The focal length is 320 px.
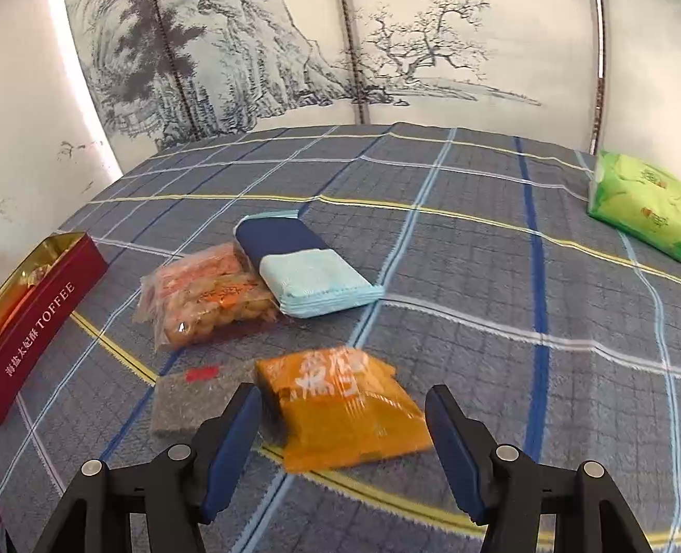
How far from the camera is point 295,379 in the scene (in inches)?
4.89

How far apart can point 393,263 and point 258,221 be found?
108 millimetres

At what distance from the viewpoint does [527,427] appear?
12.1 centimetres

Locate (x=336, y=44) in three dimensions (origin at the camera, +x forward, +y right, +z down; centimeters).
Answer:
(55.2, -1.0, -49.9)

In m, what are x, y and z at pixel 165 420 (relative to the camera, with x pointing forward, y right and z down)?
(0.124, -0.084, 0.066)

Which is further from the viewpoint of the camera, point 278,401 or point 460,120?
point 460,120

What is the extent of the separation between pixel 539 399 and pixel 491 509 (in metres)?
0.101

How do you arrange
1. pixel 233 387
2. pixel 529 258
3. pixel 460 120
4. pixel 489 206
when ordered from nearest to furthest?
pixel 233 387
pixel 529 258
pixel 489 206
pixel 460 120

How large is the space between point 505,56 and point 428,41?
0.149 metres

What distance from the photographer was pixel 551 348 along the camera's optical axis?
15.0 cm

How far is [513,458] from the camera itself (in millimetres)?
65

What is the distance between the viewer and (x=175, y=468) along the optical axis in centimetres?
6.1

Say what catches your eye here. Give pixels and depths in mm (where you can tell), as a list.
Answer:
- green bag (647, 208)
- roll (298, 269): 193 mm
- grey bar (189, 399): 132 mm
- tin (39, 317)
- clear bags (206, 301)

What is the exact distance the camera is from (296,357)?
0.454 feet

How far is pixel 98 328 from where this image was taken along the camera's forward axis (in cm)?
22.3

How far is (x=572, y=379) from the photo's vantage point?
13.3cm

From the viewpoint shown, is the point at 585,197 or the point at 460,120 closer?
the point at 585,197

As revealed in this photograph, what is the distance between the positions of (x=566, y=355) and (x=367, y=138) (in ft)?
1.347
